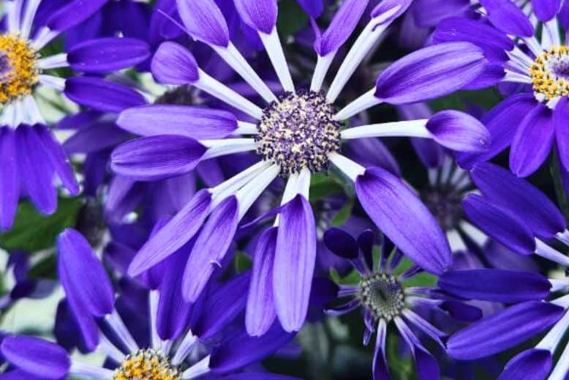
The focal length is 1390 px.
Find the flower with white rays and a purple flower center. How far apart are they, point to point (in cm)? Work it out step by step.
Flower with white rays: at (290, 139), depth ≈ 19.2 cm
Purple flower center: at (299, 132), depth ≈ 19.2 cm
Offset in the image plane ≈ 0.2 cm
Depth offset = 19.2 - 19.2 = 0.0 cm
Total distance = √(offset in the image plane² + depth offset²) = √(0.2² + 0.0²) = 0.2 cm
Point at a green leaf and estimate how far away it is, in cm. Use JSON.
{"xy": [40, 226], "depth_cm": 22.9}
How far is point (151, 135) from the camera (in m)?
0.19
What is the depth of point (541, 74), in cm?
19.8
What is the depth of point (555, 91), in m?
0.20
